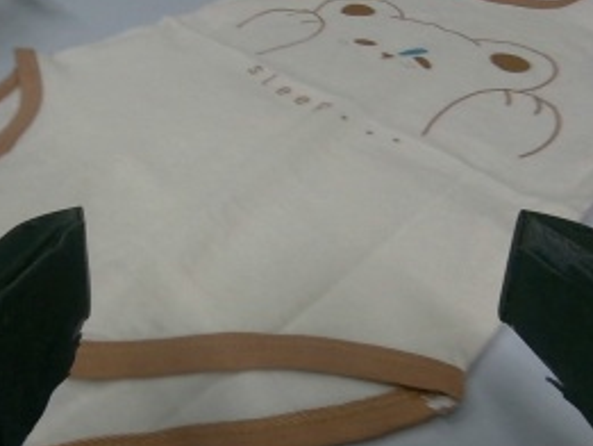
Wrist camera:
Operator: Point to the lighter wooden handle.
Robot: can't see any lighter wooden handle
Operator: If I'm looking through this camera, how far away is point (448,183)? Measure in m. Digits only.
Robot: 0.214
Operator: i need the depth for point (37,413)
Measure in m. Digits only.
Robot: 0.070
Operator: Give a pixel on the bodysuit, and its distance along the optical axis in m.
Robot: (276,187), 0.210 metres
